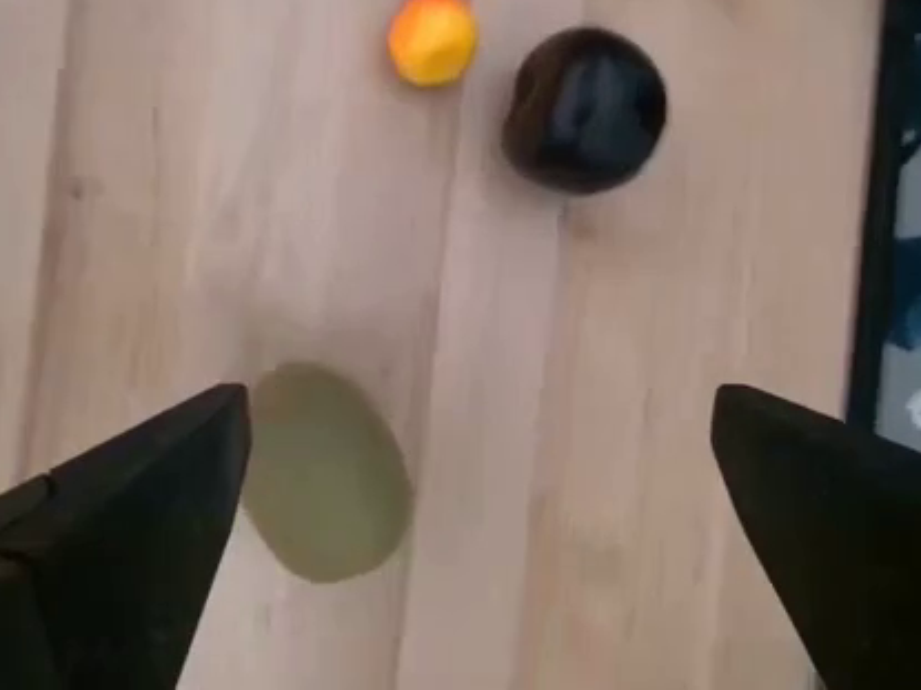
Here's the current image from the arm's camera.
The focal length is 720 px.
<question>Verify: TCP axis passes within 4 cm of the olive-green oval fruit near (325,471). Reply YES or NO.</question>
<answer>NO.</answer>
